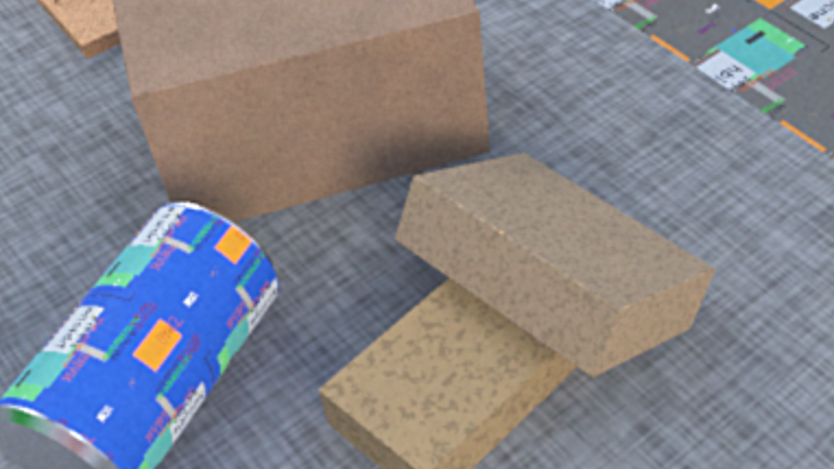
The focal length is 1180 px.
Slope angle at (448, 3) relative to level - 0°
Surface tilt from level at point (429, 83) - 90°
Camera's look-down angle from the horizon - 48°
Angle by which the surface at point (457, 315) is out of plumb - 90°
